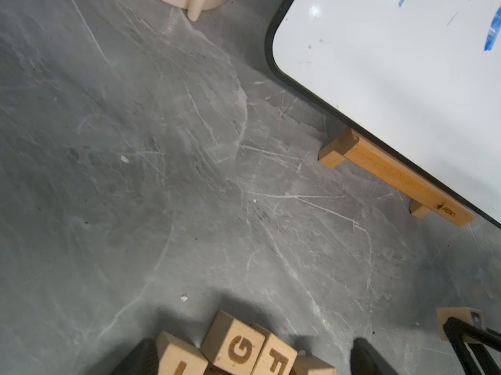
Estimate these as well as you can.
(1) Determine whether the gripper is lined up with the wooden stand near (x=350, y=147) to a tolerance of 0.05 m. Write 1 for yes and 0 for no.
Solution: 0
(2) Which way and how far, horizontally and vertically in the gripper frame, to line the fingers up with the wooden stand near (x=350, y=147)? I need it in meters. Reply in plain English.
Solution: Aligning the claw with the wooden stand near (x=350, y=147) in the gripper frame takes 0.079 m right and 0.025 m up.
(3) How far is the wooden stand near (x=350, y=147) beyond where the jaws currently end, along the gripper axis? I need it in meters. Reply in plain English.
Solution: Along the gripper's pointing direction, the wooden stand near (x=350, y=147) lies ahead of the fingertips by 0.159 m.
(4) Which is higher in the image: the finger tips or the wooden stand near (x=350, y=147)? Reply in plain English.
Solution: In the image, the wooden stand near (x=350, y=147) appears higher than the finger tips.
